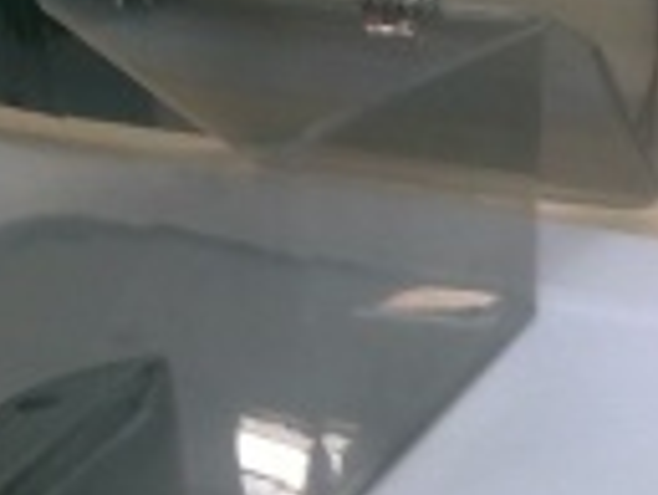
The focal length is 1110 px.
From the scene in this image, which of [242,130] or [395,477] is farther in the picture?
[242,130]

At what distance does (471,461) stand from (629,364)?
0.07 m

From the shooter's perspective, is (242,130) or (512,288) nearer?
(512,288)

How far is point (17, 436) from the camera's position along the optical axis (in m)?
0.08

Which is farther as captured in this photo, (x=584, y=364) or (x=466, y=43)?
(x=466, y=43)

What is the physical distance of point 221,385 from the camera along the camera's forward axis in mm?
258

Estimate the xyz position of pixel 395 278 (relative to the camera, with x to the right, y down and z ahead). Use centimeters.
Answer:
(1.7, 0.8, 28.0)

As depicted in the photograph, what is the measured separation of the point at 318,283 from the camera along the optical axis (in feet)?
0.82

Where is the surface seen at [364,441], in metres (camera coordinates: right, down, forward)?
(0.009, 0.048, 0.280)

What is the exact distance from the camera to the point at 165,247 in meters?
0.25

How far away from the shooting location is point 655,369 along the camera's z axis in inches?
13.14

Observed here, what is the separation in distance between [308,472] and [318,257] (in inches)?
2.07

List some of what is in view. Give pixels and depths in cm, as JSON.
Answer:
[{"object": "box", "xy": [28, 273], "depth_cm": 27.3}]

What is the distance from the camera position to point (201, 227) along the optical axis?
0.24 metres

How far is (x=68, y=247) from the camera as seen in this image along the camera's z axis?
264mm

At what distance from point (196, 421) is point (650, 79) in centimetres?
136.2

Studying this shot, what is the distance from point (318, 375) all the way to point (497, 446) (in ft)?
0.23

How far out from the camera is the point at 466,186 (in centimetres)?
30.6
